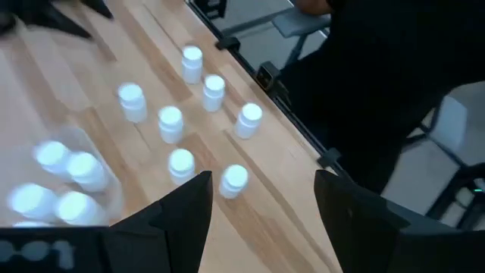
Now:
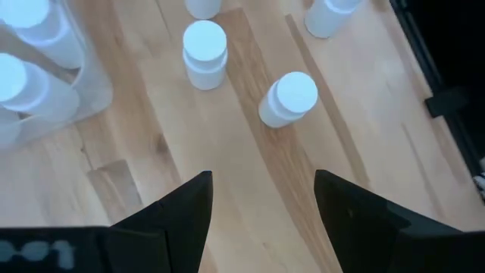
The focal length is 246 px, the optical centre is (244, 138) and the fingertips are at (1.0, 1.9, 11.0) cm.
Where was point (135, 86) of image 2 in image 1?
[138, 192]
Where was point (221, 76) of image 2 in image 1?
[192, 175]
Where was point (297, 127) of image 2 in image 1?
[245, 194]
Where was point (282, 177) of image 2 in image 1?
[244, 230]
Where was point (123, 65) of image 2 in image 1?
[128, 181]
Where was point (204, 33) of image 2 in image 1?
[180, 156]
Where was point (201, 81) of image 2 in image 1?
[180, 181]
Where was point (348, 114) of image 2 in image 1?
[274, 178]
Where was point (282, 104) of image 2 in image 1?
[230, 183]
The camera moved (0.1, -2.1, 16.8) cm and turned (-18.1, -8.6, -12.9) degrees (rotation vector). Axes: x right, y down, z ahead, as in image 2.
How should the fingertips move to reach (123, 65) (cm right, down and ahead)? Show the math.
In image 1: (128, 181)
Lens distortion: small
Corrected for the turn = (128, 181) rotated by (18.1, 8.6, 12.9) degrees = (172, 81)
Shift in x = 172 - 123 = 49 px
Pixels from centre = 172 - 244 = -72 px
Depth = (focal length * move right - pixels from centre * move ahead) / shift = (246 * 0.1 - (-72) * 16.8) / 49 = (24.6 - (-1209.6)) / 49 = 1234.2 / 49 = 25.2 cm
Right of the camera = (x - centre x) * depth / focal length = (123 - 244) * 25.2 / 246 = -12.4 cm
Down from the camera = (y - centre y) * depth / focal length = (65 - 138) * 25.2 / 246 = -7.5 cm
Offset = (right, down, depth) - fingertips = (-12.4, -7.5, 25.2) - (1.0, 1.9, 11.0) = (-13.4, -9.4, 14.2) cm
Between the fingers? no
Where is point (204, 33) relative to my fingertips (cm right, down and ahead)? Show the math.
In image 1: (180, 156)
Lens distortion: small
Corrected for the turn = (180, 156) rotated by (18.1, 8.6, 12.9) degrees = (223, 67)
Shift in y = 67 - 33 = 34 px
Pixels from centre = 67 - 138 = -71 px
Depth = (focal length * move down - pixels from centre * move ahead) / shift = (246 * (-2.1) - (-71) * 16.8) / 34 = (-516.6 - (-1192.8)) / 34 = 676.2 / 34 = 19.9 cm
Right of the camera = (x - centre x) * depth / focal length = (204 - 244) * 19.9 / 246 = -3.2 cm
Down from the camera = (y - centre y) * depth / focal length = (33 - 138) * 19.9 / 246 = -8.5 cm
Offset = (right, down, depth) - fingertips = (-3.2, -8.5, 19.9) - (1.0, 1.9, 11.0) = (-4.2, -10.4, 8.9) cm
Between the fingers? no
